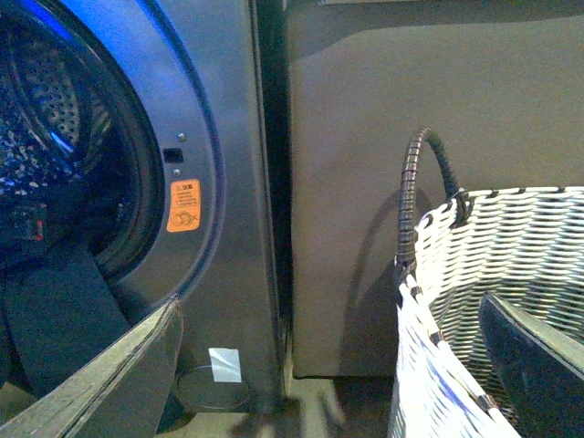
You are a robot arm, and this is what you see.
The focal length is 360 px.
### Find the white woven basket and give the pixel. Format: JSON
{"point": [493, 256]}

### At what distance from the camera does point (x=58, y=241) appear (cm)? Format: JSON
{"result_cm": 46.2}

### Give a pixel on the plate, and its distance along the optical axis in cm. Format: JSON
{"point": null, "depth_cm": null}

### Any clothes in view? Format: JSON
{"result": true}

